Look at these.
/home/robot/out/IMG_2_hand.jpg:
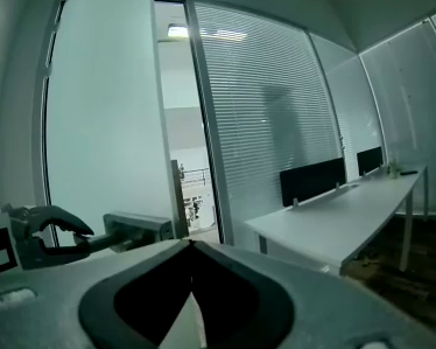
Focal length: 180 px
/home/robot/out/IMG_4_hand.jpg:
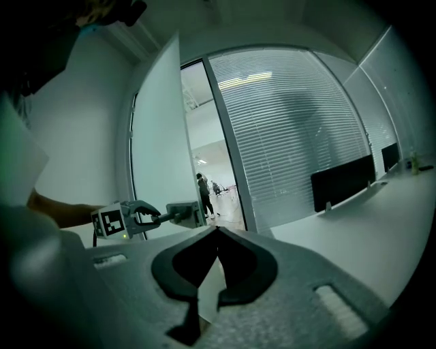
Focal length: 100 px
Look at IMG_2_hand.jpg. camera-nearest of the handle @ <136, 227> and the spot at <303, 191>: the handle @ <136, 227>
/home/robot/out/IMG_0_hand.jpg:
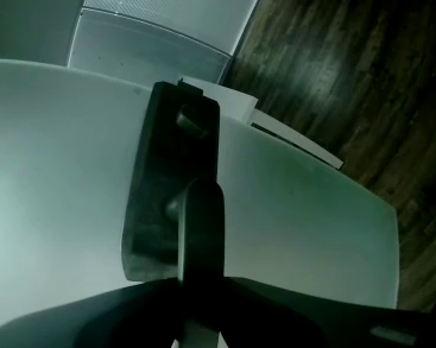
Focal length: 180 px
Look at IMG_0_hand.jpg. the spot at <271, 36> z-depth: 1.8 meters
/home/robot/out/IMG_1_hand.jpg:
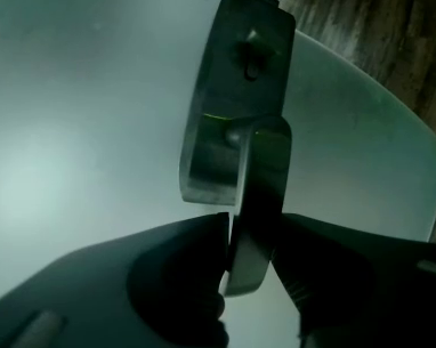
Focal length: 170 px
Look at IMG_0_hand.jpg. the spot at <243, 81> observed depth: 2.3 meters
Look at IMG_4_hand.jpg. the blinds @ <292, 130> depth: 0.5 meters
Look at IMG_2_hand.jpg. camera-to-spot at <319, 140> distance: 1.4 meters
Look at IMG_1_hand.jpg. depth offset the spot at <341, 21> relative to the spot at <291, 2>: -0.7 meters
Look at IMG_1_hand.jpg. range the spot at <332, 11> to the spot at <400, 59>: 1.0 meters
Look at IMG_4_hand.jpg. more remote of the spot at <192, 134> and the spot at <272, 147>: the spot at <192, 134>
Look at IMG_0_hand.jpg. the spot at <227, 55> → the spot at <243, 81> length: 0.8 meters
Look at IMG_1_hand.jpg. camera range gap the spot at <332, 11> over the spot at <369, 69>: 0.2 meters
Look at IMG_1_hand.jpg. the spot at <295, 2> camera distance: 1.4 meters
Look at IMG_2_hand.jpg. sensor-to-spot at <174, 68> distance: 2.6 meters
